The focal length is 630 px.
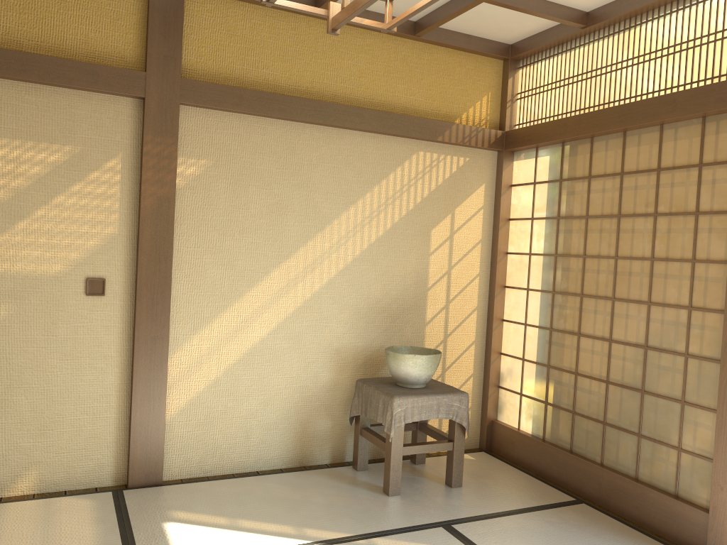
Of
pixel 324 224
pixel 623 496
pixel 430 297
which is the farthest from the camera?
pixel 430 297

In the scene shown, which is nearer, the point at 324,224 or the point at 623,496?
the point at 623,496

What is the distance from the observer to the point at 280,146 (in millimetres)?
3958

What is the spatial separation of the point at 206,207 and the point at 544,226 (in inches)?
88.7

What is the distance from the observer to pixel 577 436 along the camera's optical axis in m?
3.99

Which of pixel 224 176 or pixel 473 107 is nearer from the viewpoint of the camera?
pixel 224 176

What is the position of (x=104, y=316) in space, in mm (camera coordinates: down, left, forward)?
(248, 1471, 3570)

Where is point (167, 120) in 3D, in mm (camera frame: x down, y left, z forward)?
(-867, 1117, 3583)

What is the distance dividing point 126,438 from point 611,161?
131 inches

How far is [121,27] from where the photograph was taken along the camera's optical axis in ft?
11.6

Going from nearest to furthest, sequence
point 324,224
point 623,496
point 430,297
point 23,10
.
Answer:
1. point 23,10
2. point 623,496
3. point 324,224
4. point 430,297

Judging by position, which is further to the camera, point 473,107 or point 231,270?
point 473,107

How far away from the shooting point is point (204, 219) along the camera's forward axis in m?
3.78

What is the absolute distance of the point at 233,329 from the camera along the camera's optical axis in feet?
12.8

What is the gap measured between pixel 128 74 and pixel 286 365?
1959mm

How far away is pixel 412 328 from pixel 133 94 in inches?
91.9

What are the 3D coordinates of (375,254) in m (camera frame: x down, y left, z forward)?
(-0.12, -0.08, 4.29)

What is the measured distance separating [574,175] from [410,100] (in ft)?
3.98

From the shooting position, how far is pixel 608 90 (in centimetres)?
386

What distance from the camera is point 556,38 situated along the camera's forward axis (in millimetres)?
4164

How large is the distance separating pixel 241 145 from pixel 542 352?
2.42 m

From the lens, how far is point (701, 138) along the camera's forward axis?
3279 millimetres

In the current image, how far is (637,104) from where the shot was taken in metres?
3.55
